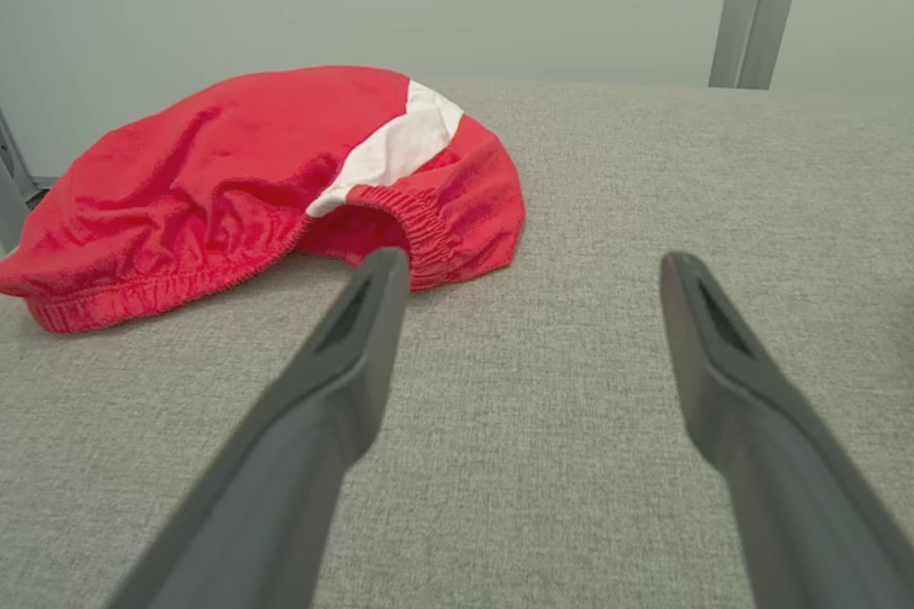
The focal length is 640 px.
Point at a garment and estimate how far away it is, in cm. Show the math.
Location: (325, 162)
Edge pixels: (28, 219), (511, 161)
Apparent size = sqrt((511 - 28)^2 + (219 - 161)^2) = 486 px
True size ≈ 22.1 cm
Depth = focal length * true size / apparent size = 640 * 22.1 / 486 = 29.1 cm
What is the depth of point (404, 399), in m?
0.23
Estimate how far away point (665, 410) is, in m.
0.23
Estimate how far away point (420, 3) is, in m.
0.76
